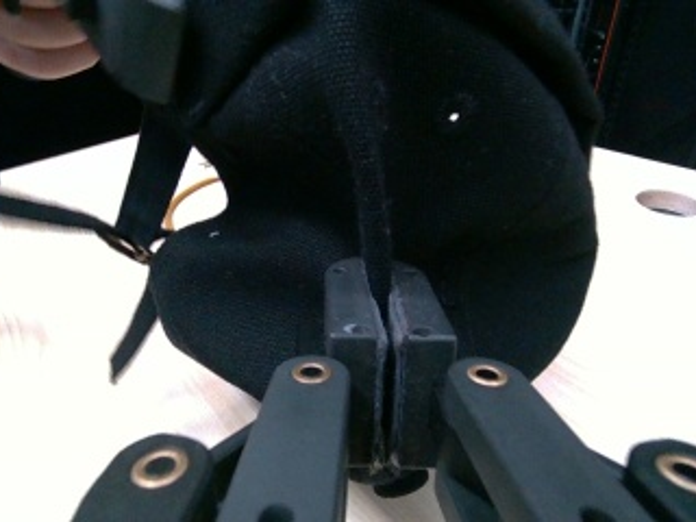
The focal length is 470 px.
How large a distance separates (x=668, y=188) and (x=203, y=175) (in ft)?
1.440

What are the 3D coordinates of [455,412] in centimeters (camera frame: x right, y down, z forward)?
(1.5, 2.2, 6.8)

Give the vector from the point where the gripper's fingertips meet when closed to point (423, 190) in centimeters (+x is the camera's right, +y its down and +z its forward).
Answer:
(1.4, -2.3, -0.2)

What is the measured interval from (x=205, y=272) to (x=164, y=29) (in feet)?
0.235

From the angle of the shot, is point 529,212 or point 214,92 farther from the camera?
point 529,212

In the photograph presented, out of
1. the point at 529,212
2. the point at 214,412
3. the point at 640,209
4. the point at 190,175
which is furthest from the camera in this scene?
the point at 190,175

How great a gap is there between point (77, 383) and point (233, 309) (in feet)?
0.611

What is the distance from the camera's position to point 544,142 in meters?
0.098

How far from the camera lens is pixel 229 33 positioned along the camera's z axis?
88mm

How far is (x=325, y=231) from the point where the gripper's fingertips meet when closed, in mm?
18

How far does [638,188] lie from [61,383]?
1.532 ft

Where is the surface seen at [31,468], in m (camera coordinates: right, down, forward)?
(-0.151, 0.099, 0.216)

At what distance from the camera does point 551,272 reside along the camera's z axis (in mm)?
144

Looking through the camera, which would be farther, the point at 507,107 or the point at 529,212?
the point at 529,212

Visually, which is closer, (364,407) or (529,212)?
(364,407)

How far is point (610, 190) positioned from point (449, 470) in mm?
416

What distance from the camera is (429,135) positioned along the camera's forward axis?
0.320 feet

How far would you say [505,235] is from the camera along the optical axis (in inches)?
5.01

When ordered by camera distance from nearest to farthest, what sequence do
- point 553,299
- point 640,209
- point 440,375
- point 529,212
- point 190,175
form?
point 440,375
point 529,212
point 553,299
point 640,209
point 190,175

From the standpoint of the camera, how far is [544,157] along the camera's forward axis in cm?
10.1

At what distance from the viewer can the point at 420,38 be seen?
0.282 ft

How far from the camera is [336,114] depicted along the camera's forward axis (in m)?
0.087

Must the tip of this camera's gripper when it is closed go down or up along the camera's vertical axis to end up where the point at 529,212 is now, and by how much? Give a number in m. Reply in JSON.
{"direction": "up", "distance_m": 0.018}

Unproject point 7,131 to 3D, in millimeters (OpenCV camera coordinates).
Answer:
(-776, -295, 1031)

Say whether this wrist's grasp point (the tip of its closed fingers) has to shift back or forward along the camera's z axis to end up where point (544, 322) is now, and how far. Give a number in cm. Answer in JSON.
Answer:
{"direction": "forward", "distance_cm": 3.9}

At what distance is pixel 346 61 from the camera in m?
0.082
